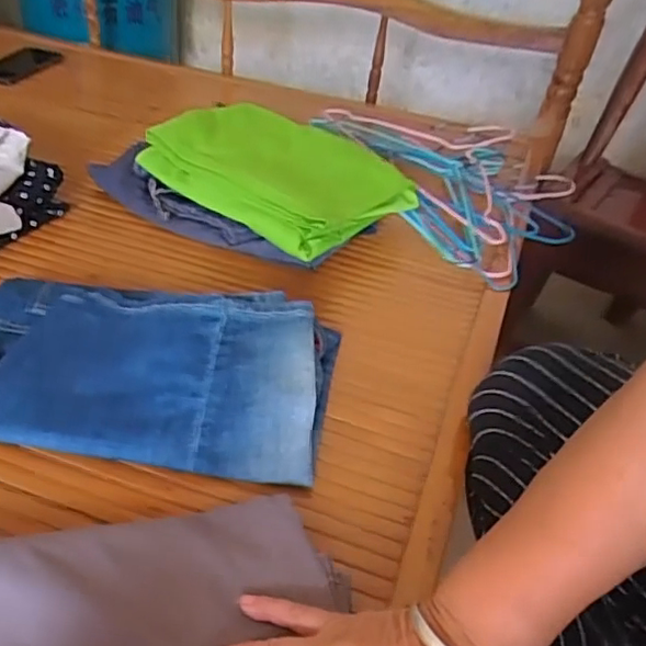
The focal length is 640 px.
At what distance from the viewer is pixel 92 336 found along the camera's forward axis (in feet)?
1.760

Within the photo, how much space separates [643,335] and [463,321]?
802 millimetres

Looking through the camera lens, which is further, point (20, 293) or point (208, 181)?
point (208, 181)

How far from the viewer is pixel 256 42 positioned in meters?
1.627

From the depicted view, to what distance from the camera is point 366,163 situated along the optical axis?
82.3 centimetres

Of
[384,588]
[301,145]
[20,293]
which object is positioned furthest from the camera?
[301,145]

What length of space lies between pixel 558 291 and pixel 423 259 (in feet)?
2.078

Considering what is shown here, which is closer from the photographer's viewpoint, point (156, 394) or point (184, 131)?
point (156, 394)

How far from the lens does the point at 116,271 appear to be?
68.1cm

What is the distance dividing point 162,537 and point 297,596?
94 mm

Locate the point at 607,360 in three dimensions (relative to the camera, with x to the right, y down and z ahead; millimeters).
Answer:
(207, 32, 488)

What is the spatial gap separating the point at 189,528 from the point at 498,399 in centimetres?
25.2

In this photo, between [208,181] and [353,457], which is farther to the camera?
[208,181]

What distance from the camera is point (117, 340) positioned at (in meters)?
0.536

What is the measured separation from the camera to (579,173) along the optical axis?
3.654 feet

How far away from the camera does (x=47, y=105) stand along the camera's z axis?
100.9 centimetres

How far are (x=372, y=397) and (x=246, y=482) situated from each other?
0.151m

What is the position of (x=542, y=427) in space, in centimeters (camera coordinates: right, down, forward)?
(15.5, 7.8, 46.1)

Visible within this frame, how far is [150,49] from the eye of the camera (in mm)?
1514

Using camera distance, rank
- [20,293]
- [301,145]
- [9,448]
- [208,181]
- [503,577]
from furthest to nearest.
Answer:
[301,145] → [208,181] → [20,293] → [9,448] → [503,577]

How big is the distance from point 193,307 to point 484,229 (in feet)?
1.354

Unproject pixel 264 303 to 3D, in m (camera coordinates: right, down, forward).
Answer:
(-0.053, -0.012, 0.569)

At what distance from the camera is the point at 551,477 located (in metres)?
0.327
